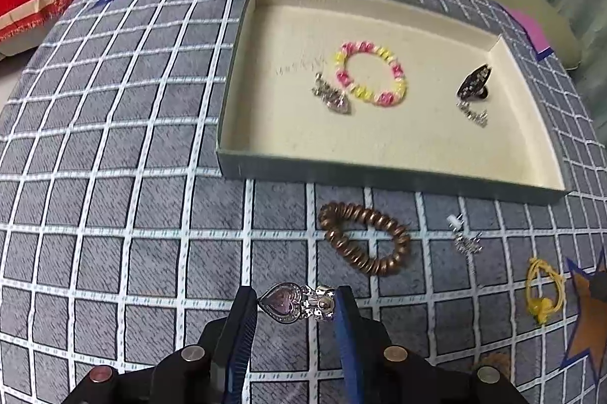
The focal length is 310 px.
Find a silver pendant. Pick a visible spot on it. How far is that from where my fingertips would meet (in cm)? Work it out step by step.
Where the fingertips would meet: pixel (294, 296), depth ≈ 13.1 cm
Silver pendant: pixel (290, 301), depth ≈ 12.9 cm
Ahead = object depth - fingertip depth = 12.9 - 13.1 = -0.2 cm
Right of the fingertips ≈ -0.2 cm
Down from the fingertips ≈ 0.2 cm
Total distance = sqrt(ahead^2 + right^2 + down^2) = sqrt((-0.2)^2 + (-0.2)^2 + 0.2^2) = 0.3 cm
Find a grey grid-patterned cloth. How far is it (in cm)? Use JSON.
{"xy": [108, 226], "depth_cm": 17.9}
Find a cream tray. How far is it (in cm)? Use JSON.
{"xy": [279, 131], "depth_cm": 21.2}
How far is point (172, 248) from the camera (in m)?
0.18
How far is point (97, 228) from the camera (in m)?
0.18
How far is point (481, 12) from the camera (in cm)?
33.6
